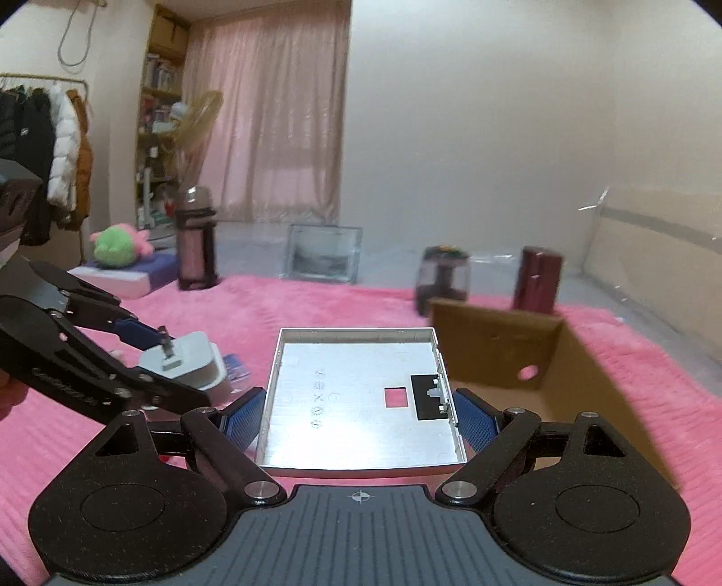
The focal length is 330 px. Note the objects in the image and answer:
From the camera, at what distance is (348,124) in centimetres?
133.6

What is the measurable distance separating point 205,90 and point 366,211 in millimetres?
1761

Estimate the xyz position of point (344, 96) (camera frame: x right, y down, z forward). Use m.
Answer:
(-0.063, -0.957, 1.288)

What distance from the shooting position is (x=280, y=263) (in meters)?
1.13

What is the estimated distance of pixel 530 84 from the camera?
1.16 metres

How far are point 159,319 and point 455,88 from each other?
1.45 meters

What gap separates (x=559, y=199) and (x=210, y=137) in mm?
2299

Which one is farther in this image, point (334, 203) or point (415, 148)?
point (334, 203)

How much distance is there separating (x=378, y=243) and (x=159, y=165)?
166.0cm

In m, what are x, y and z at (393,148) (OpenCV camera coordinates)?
(0.151, -0.716, 1.356)

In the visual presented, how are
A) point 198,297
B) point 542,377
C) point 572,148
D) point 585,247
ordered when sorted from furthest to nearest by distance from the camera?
point 585,247 → point 572,148 → point 198,297 → point 542,377

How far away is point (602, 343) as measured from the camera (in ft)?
2.11

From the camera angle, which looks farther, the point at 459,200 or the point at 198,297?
the point at 459,200

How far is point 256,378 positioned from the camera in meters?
0.49

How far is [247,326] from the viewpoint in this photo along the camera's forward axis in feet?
2.17

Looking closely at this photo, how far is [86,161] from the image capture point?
1078 millimetres

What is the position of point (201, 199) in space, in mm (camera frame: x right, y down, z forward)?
(-422, -300, 802)

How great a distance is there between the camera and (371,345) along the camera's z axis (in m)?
0.17

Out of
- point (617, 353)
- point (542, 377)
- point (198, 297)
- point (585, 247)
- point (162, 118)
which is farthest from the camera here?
point (162, 118)

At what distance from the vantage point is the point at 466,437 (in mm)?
119

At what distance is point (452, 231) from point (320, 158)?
113.7 cm

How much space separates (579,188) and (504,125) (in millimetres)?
470

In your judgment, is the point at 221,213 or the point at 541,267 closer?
the point at 541,267
